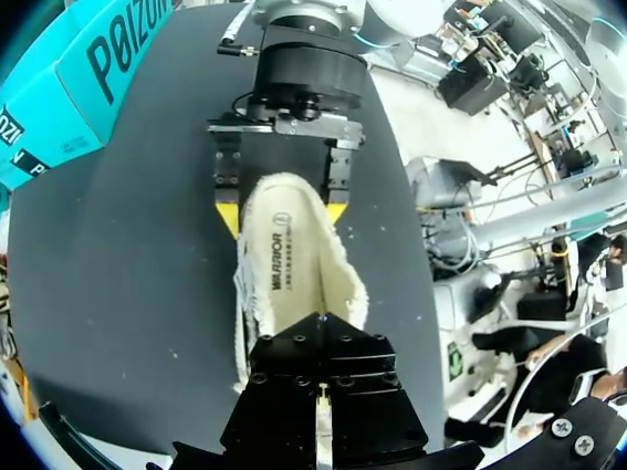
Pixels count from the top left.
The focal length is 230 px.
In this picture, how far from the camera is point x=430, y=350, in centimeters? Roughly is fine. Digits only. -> 27
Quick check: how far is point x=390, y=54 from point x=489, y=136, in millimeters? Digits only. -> 1447
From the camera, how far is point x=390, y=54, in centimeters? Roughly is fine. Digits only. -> 146
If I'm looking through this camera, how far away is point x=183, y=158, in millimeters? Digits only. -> 223
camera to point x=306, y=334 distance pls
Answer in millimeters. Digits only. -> 89
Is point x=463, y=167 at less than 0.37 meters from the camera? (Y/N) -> N.
